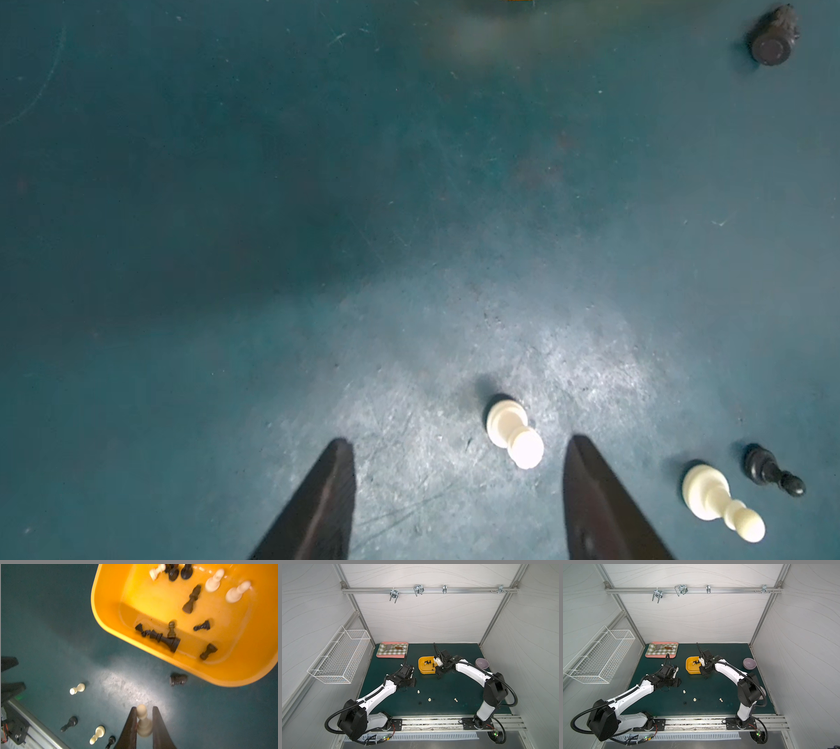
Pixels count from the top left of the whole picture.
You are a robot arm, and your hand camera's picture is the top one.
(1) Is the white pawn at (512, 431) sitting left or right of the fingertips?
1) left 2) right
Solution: 2
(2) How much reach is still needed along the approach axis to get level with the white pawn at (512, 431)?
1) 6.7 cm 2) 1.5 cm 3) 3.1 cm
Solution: 1
